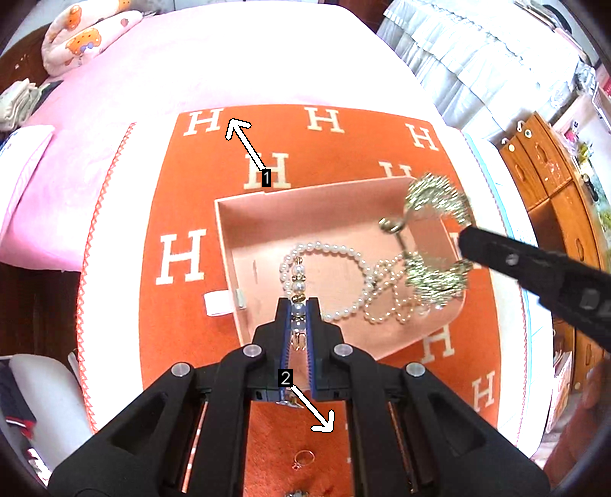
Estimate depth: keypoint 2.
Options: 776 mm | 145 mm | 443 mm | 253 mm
145 mm
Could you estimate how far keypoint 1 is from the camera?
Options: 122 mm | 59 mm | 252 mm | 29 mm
252 mm
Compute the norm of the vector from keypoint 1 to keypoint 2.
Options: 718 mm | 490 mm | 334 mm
334 mm
